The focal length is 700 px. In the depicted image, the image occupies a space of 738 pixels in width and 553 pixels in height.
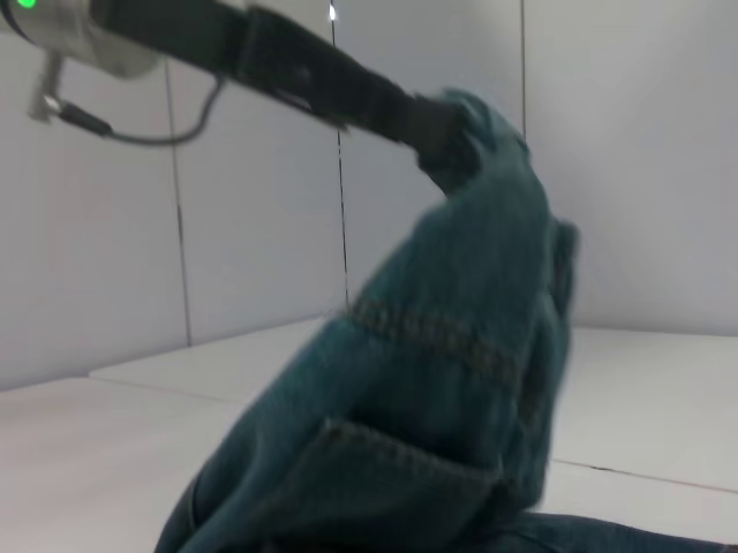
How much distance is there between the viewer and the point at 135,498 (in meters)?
0.499

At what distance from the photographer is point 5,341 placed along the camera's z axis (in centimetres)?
84.7

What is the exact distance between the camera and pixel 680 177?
1016 mm

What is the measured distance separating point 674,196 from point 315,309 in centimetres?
63.2

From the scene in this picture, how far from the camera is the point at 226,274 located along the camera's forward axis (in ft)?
3.657

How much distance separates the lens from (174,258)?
1.033 m

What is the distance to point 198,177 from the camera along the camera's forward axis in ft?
3.478

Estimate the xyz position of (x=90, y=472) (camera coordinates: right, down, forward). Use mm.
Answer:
(-225, 153, 554)

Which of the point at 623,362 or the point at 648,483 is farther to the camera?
the point at 623,362

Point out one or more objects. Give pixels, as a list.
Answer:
- blue-green cloth (461, 381)

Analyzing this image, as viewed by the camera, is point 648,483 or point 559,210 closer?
point 648,483

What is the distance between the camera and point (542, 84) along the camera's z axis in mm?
1102

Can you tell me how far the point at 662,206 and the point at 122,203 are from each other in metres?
0.770

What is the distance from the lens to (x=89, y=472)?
1.820 feet

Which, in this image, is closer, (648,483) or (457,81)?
(648,483)

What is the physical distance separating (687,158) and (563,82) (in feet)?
0.717

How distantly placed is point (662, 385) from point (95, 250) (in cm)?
71.9

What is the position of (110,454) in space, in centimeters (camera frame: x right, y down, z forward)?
(-22.6, 15.0, 59.9)
